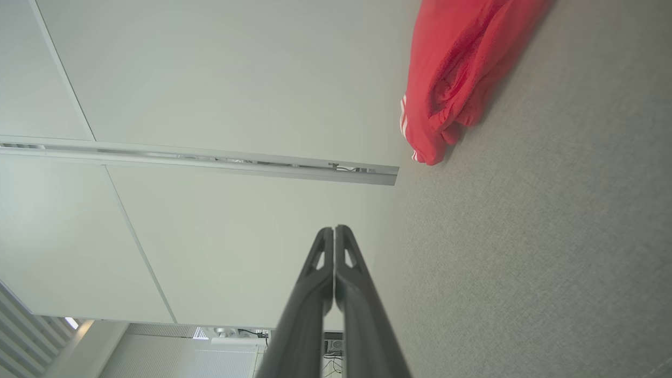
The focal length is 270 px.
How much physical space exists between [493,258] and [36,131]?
0.88 m

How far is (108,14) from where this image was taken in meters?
0.43

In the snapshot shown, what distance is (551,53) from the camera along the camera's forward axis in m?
0.21

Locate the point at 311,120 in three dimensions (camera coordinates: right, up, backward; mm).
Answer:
(-53, 143, -575)

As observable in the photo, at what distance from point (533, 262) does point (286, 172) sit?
514mm

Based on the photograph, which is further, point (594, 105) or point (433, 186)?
point (433, 186)

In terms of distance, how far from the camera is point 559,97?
197 millimetres

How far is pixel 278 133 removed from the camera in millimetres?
569

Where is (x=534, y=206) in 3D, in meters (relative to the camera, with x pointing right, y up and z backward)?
(0.152, -0.013, -0.203)

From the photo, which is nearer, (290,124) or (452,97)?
(452,97)

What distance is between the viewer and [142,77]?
478mm

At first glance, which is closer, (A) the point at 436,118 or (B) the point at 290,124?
(A) the point at 436,118

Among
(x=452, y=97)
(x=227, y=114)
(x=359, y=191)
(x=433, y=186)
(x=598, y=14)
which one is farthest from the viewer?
(x=359, y=191)

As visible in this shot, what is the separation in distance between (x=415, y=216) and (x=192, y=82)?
453 mm

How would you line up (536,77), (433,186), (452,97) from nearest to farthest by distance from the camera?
(536,77) → (452,97) → (433,186)

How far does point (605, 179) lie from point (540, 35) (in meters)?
0.14

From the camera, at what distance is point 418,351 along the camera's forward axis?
0.34 m

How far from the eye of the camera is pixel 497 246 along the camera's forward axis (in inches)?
9.25

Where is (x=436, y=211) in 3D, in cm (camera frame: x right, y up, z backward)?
(13.3, -3.0, -35.2)

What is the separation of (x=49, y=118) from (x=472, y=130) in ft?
2.65

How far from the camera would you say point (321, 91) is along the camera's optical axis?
21.51 inches

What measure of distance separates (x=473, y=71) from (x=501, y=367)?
261 millimetres

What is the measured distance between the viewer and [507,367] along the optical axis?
0.660 feet
